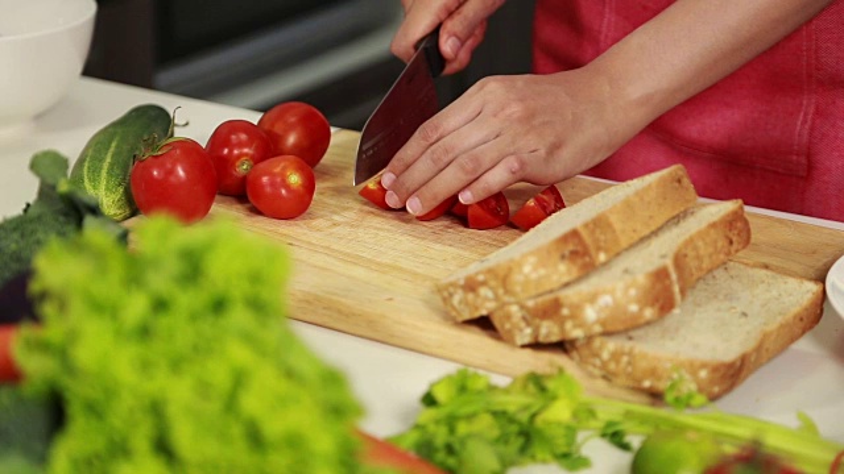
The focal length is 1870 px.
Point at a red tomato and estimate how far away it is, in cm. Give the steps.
Location: (176, 181)
Edge pixels: (131, 186), (215, 177)
Size in pixels = √((215 − 131)² + (186 − 177)²) = 84 px
Real size ≈ 4.6 cm
Distance from the camera = focal length × real size / size in pixels = 1870 × 4.6 / 84 = 102.4 cm
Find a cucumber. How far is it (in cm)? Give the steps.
Location: (119, 157)
Edge pixels: (95, 196), (153, 104)
Size in pixels = √((153 − 95)² + (196 − 104)²) = 109 px
Real size ≈ 6.1 cm
Distance from the camera = focal length × real size / size in pixels = 1870 × 6.1 / 109 = 104.7 cm
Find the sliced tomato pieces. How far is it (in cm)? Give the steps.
Location: (538, 208)
Edge pixels: (514, 224), (559, 194)
Size in pixels = √((559 − 514)² + (224 − 194)²) = 54 px
Real size ≈ 2.9 cm
Distance from the camera = focal length × real size / size in pixels = 1870 × 2.9 / 54 = 100.4 cm
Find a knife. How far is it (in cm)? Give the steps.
Location: (401, 109)
Edge pixels: (356, 184), (438, 28)
Size in pixels = √((438 − 356)² + (184 − 28)²) = 176 px
Real size ≈ 10.2 cm
Distance from the camera = focal length × real size / size in pixels = 1870 × 10.2 / 176 = 108.4 cm
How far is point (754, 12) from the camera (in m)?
1.027
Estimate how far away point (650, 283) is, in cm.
86.9
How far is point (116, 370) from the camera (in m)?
0.634
